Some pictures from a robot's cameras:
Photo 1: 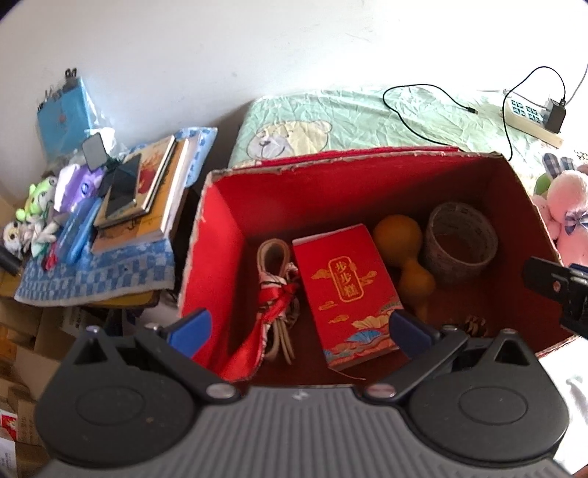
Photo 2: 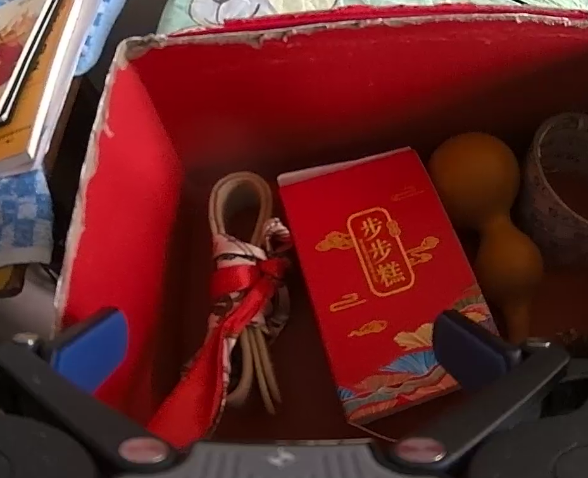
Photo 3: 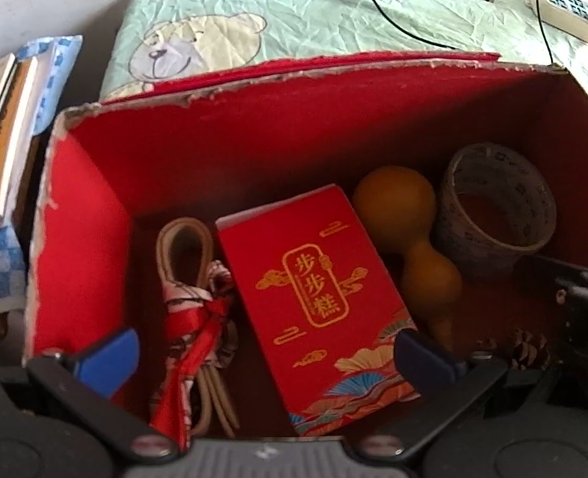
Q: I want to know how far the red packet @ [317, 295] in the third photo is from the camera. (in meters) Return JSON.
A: {"answer_m": 0.211}
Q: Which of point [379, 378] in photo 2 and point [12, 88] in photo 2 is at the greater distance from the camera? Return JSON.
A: {"answer": "point [12, 88] in photo 2"}
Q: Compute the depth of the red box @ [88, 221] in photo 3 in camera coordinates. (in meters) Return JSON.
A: {"answer_m": 0.186}
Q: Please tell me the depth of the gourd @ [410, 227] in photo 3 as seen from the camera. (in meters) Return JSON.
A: {"answer_m": 0.234}
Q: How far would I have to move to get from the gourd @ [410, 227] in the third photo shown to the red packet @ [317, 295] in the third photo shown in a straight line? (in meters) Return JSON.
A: {"answer_m": 0.073}
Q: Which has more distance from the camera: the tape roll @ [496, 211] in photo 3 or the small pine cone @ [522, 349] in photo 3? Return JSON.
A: {"answer": "tape roll"}
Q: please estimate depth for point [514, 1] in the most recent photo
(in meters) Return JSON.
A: {"answer_m": 0.443}
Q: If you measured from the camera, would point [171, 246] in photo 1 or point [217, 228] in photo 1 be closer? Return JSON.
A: {"answer": "point [217, 228] in photo 1"}
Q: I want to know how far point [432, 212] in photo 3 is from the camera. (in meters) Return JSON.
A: {"answer_m": 0.238}
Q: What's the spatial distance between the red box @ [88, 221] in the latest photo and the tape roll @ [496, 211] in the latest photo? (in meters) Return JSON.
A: {"answer_m": 0.276}
